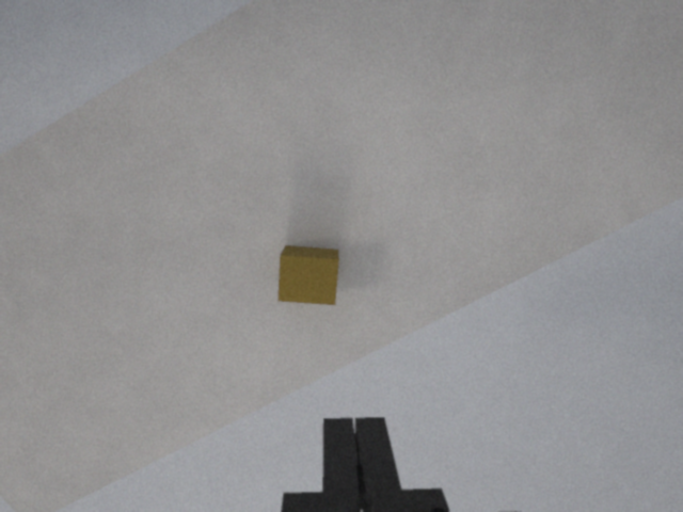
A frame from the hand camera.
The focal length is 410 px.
At what distance from the camera does the block near (308, 275) appear? Answer: Its depth is about 8.9 inches.
For this image, determine the depth of point (241, 219). Answer: 9.6 inches, roughly.
Would you say point (419, 5) is behind point (655, 242), depth-wise, from the camera's view? Answer: no
Can you measure the block near (308, 275) to point (130, 145)? Answer: That's roughly 5.0 inches.
Looking at this photo, what's the depth of point (12, 236)? Answer: It's about 9.6 inches away.
